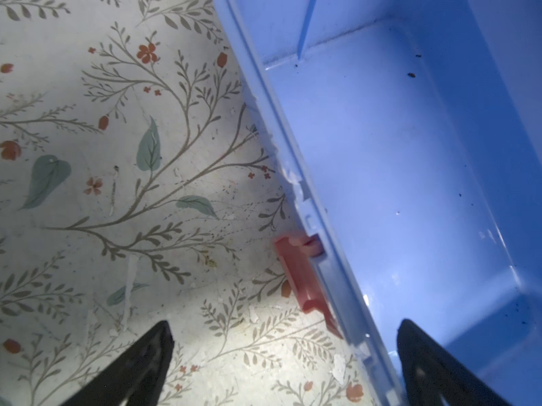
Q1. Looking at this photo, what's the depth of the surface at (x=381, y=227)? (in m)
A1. The depth is 0.158 meters.

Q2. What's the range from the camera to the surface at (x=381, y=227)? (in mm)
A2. I'd say 158 millimeters.

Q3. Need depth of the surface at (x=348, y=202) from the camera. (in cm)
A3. The surface at (x=348, y=202) sits about 15.8 centimeters away.

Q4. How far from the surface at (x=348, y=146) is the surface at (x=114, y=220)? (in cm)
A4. Looks like 15.9 centimeters.

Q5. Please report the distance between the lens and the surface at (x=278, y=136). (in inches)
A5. I'd say 3.3 inches.

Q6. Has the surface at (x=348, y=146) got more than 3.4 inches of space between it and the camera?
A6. yes

